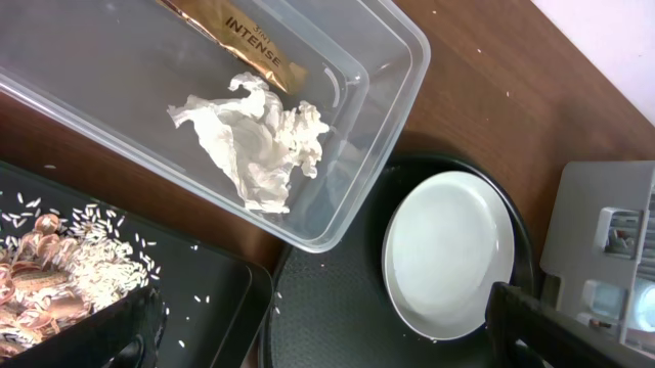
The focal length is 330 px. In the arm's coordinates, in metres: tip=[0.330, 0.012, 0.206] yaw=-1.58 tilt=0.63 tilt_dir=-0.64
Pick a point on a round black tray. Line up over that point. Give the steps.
Round black tray: at (335, 326)
Where the gripper would land: (230, 231)
Gap right in the image ≈ 0.103 m
Gap up in the image ≈ -0.098 m
Image right, in the arm's axes = (cos(yaw), sin(yaw)) = (cos(-1.58), sin(-1.58)) = (-0.009, -1.000)
Image up, in the arm's axes = (-sin(yaw), cos(yaw)) = (1.000, -0.009)
Move = gap right × image right + gap up × image up = 0.103 × (-0.009, -1.000) + (-0.098) × (1.000, -0.009) = (-0.099, -0.102) m
Target = tip + move = (0.330, 0.012) + (-0.099, -0.102) = (0.231, -0.090) m
Length of the move = √((-0.099)² + (-0.102)²) = 0.142 m
Lined up before moving (within 0.02 m)? 0.142 ≥ 0.02, so no
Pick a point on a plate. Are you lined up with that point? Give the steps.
Plate: at (448, 239)
Where the gripper would land: (230, 231)
Gap right in the image ≈ 0.247 m
Gap up in the image ≈ -0.018 m
Image right, in the arm's axes = (cos(yaw), sin(yaw)) = (cos(-1.58), sin(-1.58)) = (-0.009, -1.000)
Image up, in the arm's axes = (-sin(yaw), cos(yaw)) = (1.000, -0.009)
Move = gap right × image right + gap up × image up = 0.247 × (-0.009, -1.000) + (-0.018) × (1.000, -0.009) = (-0.020, -0.247) m
Target = tip + move = (0.330, 0.012) + (-0.020, -0.247) = (0.310, -0.235) m
Length of the move = √((-0.020)² + (-0.247)²) = 0.248 m
Lined up (within 0.02 m)? 0.248 ≥ 0.02, so no
